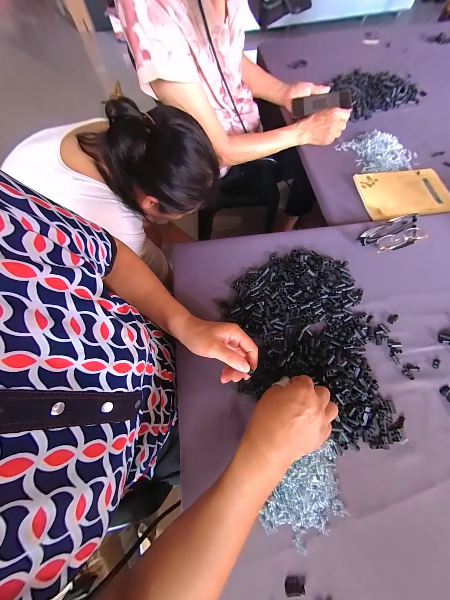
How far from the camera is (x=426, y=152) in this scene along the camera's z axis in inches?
20.81

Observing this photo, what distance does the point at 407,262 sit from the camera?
39.7 cm

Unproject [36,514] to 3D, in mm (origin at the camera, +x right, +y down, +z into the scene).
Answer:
(-139, 159, 145)

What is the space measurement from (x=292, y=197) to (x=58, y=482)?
39.32 inches

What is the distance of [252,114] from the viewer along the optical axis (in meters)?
0.602

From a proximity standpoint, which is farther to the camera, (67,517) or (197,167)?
(197,167)

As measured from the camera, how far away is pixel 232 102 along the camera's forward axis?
1.756ft

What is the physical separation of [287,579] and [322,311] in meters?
0.367

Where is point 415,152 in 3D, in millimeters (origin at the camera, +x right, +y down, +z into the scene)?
(514, -398, 532)

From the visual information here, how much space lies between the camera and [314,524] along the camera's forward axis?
264mm

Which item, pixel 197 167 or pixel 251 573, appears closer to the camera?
pixel 251 573

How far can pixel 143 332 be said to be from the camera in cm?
25.4

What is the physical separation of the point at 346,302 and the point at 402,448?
0.234m

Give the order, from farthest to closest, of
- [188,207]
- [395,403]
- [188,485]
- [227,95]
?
[227,95]
[188,207]
[395,403]
[188,485]

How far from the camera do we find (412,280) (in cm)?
38.5

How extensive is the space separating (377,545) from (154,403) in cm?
35.7

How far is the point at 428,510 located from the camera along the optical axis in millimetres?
273

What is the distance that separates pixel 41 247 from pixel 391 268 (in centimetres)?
54.0

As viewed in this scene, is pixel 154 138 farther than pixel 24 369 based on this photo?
Yes

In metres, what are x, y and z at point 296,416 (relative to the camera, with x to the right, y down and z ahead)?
(0.083, 0.134, 0.228)

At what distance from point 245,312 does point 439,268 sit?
40.7cm

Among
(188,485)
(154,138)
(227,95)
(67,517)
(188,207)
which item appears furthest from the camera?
(227,95)

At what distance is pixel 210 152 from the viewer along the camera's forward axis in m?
0.383
